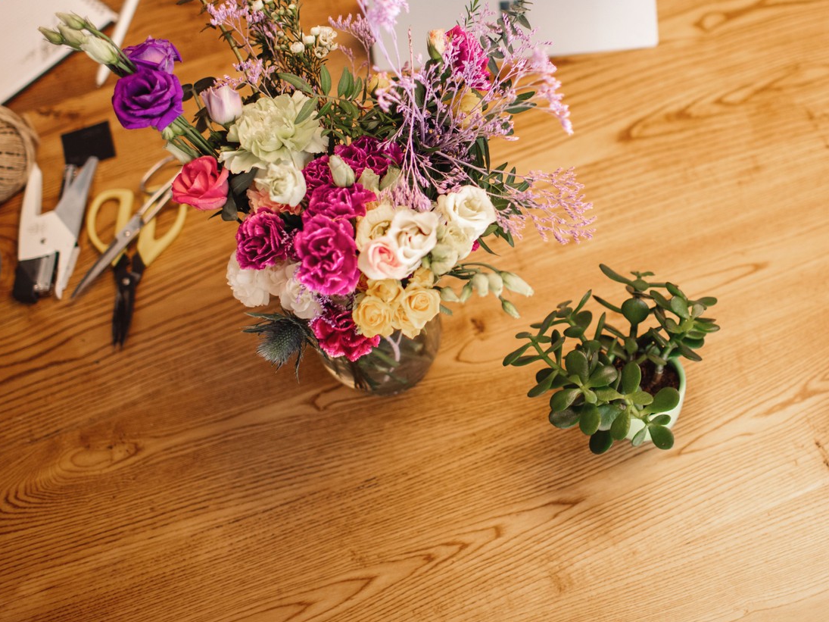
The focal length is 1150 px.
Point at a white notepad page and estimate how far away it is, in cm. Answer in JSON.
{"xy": [9, 15], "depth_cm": 116.8}
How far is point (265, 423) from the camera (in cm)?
96.1
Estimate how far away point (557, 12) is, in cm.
109.8
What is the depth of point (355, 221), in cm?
75.0
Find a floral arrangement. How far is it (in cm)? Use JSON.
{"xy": [348, 154], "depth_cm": 77.1}
